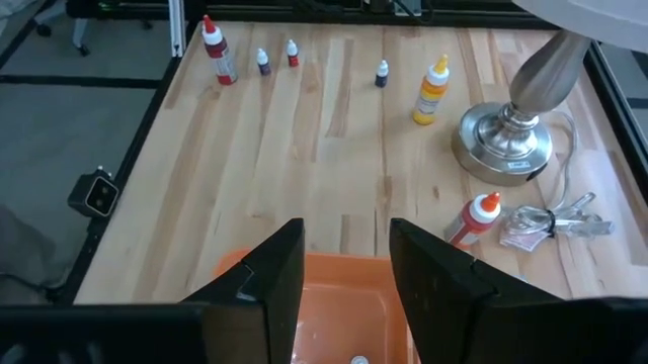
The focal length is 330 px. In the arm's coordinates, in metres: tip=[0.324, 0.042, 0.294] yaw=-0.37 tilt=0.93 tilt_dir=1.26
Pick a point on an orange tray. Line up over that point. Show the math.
Orange tray: at (351, 323)
Going straight down, the gripper lands at: (355, 342)
Error right in the image ≈ -0.003 m
Error up in the image ≈ 0.020 m
Image right, in the arm's axes = (cos(yaw), sin(yaw)) = (cos(-0.37), sin(-0.37)) = (0.932, -0.362)
Image up, in the arm's axes = (-sin(yaw), cos(yaw)) = (0.362, 0.932)
Move = error right * image right + error up * image up = -0.003 * (0.932, -0.362) + 0.020 * (0.362, 0.932) = (0.004, 0.020) m
Goal = tip + move = (0.324, 0.042) + (0.004, 0.020) = (0.328, 0.062) m
Distance to move = sqrt(0.004^2 + 0.020^2) = 0.02040 m
Lined up already (within 0.02 m)? 0.02040 >= 0.02, so no
